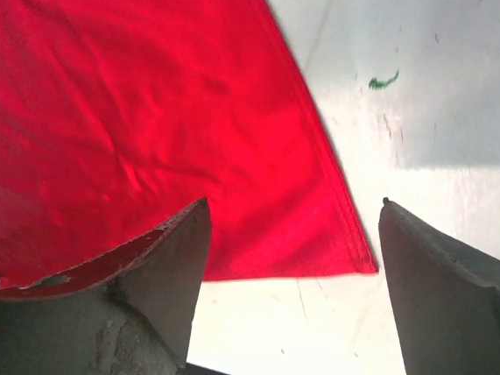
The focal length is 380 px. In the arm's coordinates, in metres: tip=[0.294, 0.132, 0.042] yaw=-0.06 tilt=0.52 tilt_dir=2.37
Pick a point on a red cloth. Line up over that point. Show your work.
Red cloth: pixel (118, 103)
Spot straight below the gripper: (321, 168)
Error right in the picture ≈ -0.117 m
Error up in the picture ≈ 0.013 m
Picture right, in the arm's axes = (cos(yaw), sin(yaw)) = (cos(-0.06), sin(-0.06)) = (0.998, -0.060)
Picture up, in the arm's axes = (-sin(yaw), cos(yaw)) = (0.060, 0.998)
Move = error right × picture right + error up × picture up = -0.117 × (0.998, -0.060) + 0.013 × (0.060, 0.998) = (-0.116, 0.020) m
Target = tip + move = (0.294, 0.132) + (-0.116, 0.020) = (0.178, 0.152) m
Distance to move = √((-0.116)² + 0.020²) = 0.118 m
Lined up before the move (within 0.02 m)? 0.118 ≥ 0.02, so no
